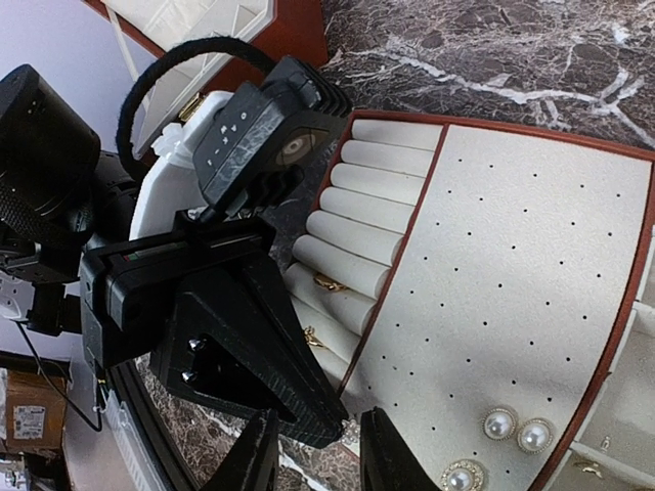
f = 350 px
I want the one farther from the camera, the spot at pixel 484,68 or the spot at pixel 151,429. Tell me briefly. That would be the spot at pixel 151,429.
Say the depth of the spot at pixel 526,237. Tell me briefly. Somewhere near 0.11 m.
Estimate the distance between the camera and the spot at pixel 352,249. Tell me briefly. I'd say 0.16 m.
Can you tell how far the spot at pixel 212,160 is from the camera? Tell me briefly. Approximately 0.11 m.
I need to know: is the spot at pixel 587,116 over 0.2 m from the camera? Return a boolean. False
